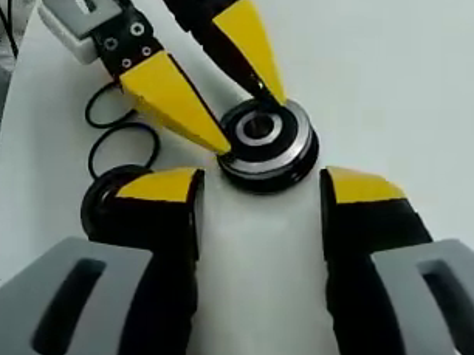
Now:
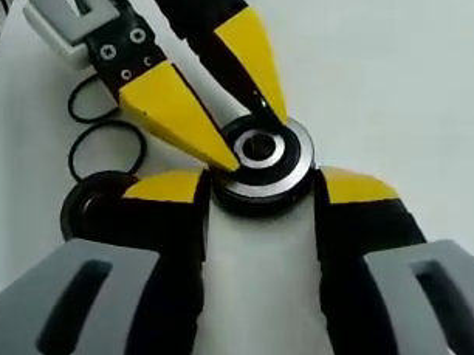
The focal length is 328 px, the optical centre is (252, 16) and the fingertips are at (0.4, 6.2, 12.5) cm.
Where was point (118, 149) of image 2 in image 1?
[134, 147]
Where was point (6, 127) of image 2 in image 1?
[31, 138]
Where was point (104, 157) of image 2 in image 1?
[121, 155]
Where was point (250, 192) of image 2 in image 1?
[251, 168]
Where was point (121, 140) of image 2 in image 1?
[136, 139]
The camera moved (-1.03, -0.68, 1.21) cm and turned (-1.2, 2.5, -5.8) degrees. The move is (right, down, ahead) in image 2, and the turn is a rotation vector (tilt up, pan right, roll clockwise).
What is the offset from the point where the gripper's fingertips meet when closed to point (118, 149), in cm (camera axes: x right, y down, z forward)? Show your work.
Match in image 1: (134, 147)
Lens distortion: too large to triangulate
Estimated depth ≈ 14.4 cm
Right of the camera ≈ -6.6 cm
Down from the camera ≈ 6.6 cm
From the fingertips = (right, down, depth) − fingertips = (-6.6, 6.6, 14.4) − (0.4, 6.2, 12.5) = (-7.0, 0.4, 1.9) cm
Would the fingertips close on that exact spot? no
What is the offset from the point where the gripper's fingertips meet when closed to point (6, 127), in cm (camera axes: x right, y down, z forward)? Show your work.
Match in image 1: (31, 138)
Lens distortion: too large to triangulate
Estimated depth ≈ 15.6 cm
Right of the camera ≈ -15.5 cm
Down from the camera ≈ 7.1 cm
From the fingertips = (right, down, depth) − fingertips = (-15.5, 7.1, 15.6) − (0.4, 6.2, 12.5) = (-15.9, 0.9, 3.1) cm
Would the fingertips close on that exact spot? no
